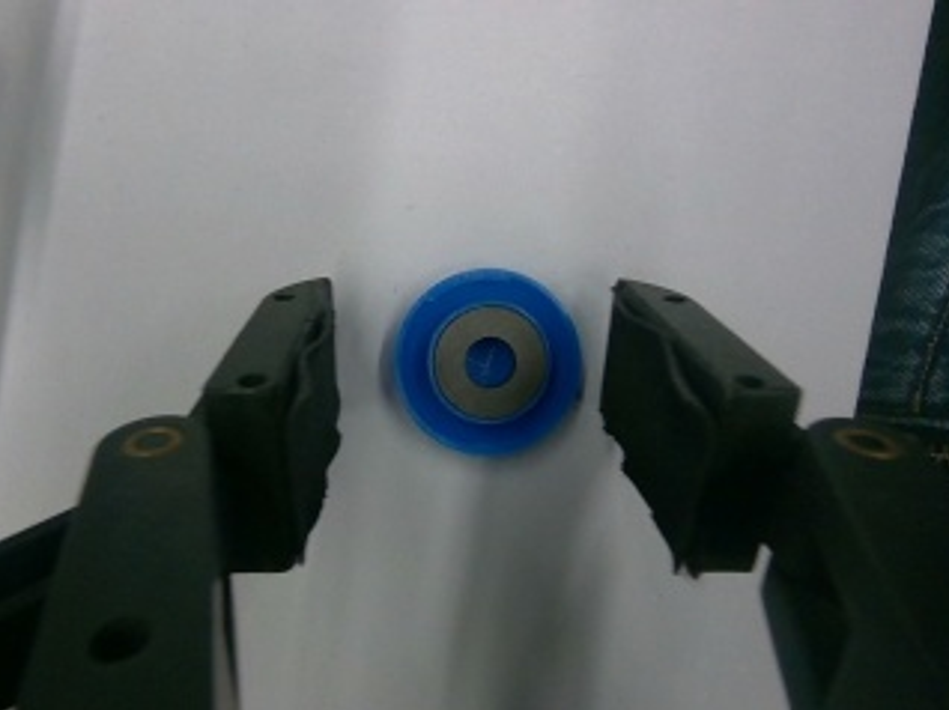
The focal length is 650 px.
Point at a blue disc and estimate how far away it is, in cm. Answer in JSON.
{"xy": [487, 362], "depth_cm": 10.3}
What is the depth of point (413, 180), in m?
0.107
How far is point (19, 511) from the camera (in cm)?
10.6
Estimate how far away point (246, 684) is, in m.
0.108
